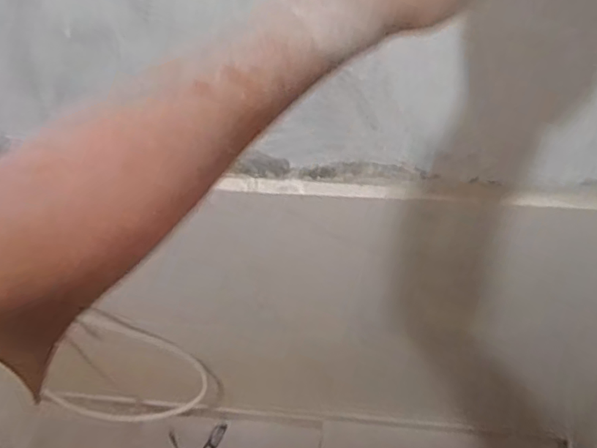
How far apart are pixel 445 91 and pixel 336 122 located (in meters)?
0.128

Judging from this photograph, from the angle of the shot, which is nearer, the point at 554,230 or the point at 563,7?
the point at 563,7

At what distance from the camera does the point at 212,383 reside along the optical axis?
5.476ft

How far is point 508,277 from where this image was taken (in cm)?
143.0

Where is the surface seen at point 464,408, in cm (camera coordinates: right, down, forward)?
(43.8, 47.9, 149.9)

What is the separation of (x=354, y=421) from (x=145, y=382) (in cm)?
57.0

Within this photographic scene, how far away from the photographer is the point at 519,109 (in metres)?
0.546

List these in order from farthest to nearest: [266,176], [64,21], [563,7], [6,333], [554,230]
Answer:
[554,230] → [266,176] → [64,21] → [563,7] → [6,333]

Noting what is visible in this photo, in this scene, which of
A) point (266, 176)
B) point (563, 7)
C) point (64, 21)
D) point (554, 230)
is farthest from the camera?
point (554, 230)

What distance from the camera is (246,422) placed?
167.2 cm

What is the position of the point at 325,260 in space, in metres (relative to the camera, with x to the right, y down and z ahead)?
(0.079, 0.095, 1.573)

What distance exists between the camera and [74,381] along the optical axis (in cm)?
168.1

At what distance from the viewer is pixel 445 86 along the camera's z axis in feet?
1.798

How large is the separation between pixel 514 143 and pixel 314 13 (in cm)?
36.5

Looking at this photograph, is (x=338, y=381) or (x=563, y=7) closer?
(x=563, y=7)

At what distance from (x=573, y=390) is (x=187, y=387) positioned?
1.010m

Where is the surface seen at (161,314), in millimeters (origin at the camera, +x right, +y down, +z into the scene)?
(-342, 231, 1633)

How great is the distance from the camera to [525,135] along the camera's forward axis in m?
0.573

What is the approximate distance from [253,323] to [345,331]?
249 mm

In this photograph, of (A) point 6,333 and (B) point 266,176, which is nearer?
(A) point 6,333

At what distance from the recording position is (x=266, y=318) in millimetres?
1629

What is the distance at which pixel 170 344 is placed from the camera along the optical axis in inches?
65.42

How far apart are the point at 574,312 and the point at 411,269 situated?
42.5cm
